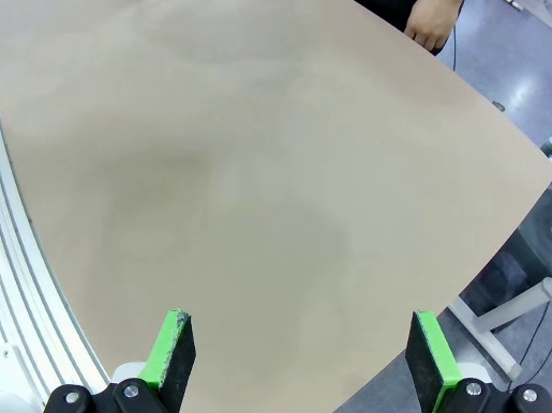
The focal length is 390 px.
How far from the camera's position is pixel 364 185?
421 mm

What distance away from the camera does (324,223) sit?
0.40 m

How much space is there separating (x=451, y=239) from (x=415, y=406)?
3.095 feet

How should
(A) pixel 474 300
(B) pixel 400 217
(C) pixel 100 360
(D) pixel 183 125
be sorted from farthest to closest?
(A) pixel 474 300, (D) pixel 183 125, (B) pixel 400 217, (C) pixel 100 360

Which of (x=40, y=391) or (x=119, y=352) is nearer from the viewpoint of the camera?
(x=119, y=352)

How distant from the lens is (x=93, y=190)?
16.10 inches

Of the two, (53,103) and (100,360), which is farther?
(53,103)

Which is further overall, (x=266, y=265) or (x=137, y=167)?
(x=137, y=167)

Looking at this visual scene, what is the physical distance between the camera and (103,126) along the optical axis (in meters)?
0.46

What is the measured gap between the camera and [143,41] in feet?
1.77

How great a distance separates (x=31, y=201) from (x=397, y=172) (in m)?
0.43

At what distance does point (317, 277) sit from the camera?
1.206ft

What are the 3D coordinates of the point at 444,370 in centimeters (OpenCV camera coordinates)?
(4.7, 4.5, 9.4)

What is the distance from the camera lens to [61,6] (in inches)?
24.11

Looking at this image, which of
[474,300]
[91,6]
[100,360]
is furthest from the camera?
[474,300]

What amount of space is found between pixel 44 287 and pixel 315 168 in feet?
1.34

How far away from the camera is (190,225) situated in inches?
15.39

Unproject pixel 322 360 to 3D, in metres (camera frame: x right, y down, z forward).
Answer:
(0.041, 0.138, 0.329)

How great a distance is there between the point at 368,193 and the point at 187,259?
0.20 meters

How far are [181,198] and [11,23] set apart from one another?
1.996 feet

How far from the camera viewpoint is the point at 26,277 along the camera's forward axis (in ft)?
1.64

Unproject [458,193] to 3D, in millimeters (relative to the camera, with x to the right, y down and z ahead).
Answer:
(213, -17, 421)

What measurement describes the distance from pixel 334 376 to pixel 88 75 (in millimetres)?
511
